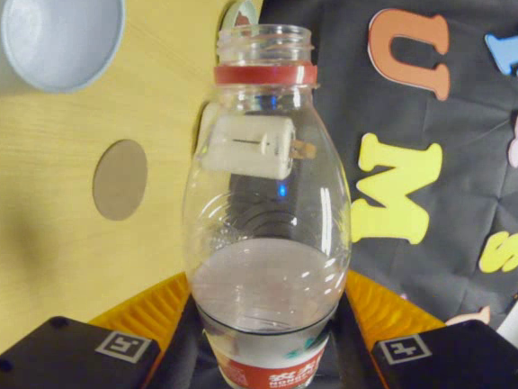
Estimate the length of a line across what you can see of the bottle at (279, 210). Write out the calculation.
Real size ≈ 5.8 cm
Edge pixels: (183, 212), (349, 209)
Size in the image = √((349 - 183)² + (212 - 209)²) = 166 px
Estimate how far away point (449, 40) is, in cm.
80.7
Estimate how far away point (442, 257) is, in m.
0.834
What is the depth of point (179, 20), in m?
0.415
